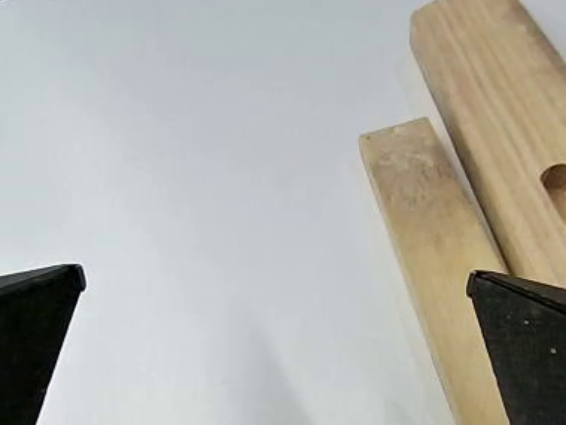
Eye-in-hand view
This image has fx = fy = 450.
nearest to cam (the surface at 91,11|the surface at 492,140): the surface at 492,140
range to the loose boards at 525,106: 0.142 m
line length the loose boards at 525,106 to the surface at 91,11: 0.261 m
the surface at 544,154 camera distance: 0.132 m
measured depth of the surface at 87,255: 0.178 m
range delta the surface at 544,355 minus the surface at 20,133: -0.166 m
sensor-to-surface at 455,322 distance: 0.117 m
